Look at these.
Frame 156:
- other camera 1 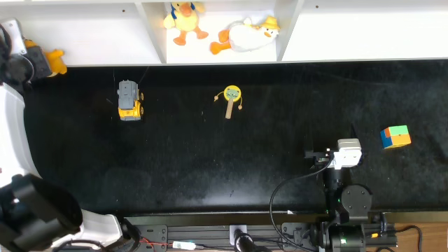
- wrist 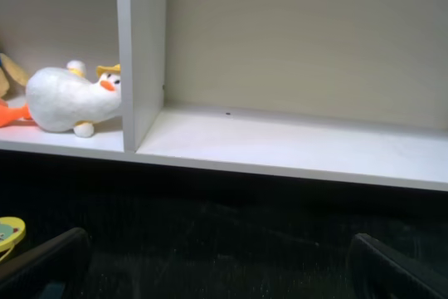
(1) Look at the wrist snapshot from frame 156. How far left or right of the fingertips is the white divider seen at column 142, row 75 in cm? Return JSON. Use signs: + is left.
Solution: {"left_cm": 9.0}
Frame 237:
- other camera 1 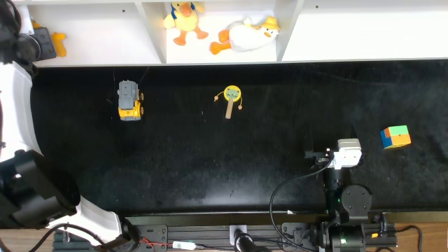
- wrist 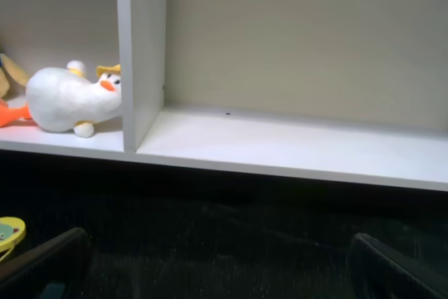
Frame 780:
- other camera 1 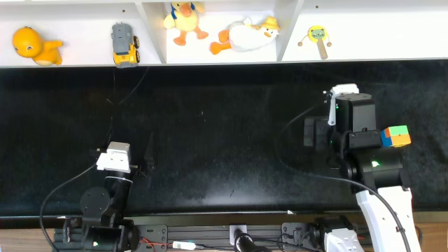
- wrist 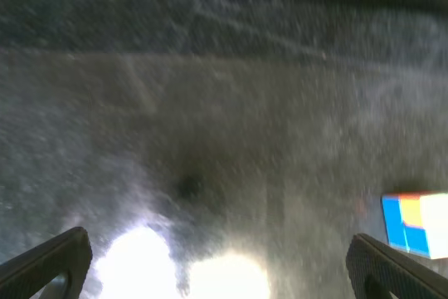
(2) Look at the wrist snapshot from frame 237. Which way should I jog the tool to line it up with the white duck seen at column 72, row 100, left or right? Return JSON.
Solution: {"result": "left"}
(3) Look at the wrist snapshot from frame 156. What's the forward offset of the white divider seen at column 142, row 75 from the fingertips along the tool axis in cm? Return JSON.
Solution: {"result_cm": 23.5}
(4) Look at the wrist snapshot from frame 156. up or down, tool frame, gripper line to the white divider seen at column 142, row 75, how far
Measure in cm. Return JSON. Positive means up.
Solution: {"up_cm": 0.9}
